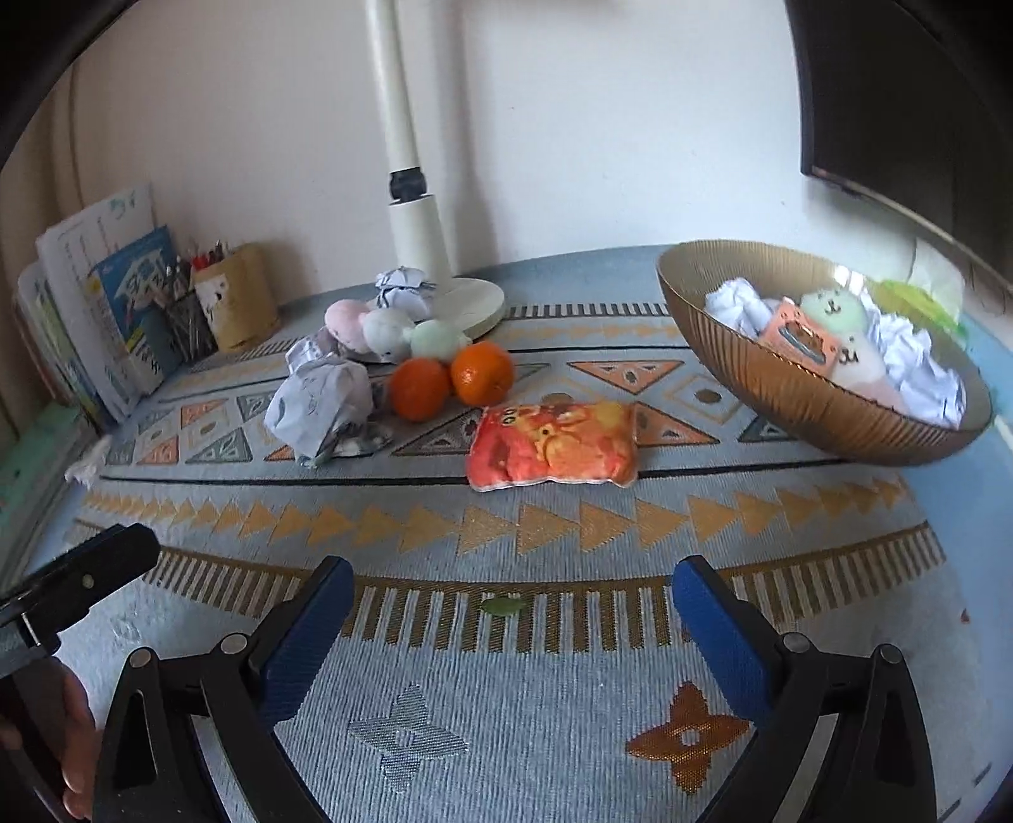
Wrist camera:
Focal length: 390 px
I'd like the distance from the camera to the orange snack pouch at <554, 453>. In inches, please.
7 in

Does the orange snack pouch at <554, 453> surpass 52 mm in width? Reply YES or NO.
NO

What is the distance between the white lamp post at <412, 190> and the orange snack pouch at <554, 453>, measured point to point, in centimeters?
28 cm

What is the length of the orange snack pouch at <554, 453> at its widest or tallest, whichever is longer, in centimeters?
8 cm

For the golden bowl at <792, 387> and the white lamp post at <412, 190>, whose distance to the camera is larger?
The white lamp post

